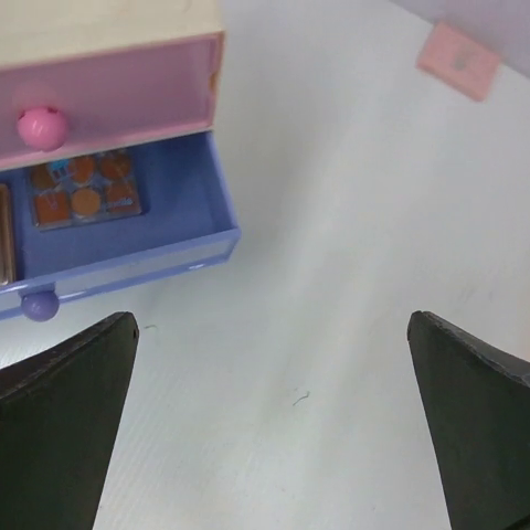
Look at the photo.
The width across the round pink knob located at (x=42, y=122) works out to 0.019 m.
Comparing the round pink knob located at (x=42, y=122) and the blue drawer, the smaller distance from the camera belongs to the round pink knob.
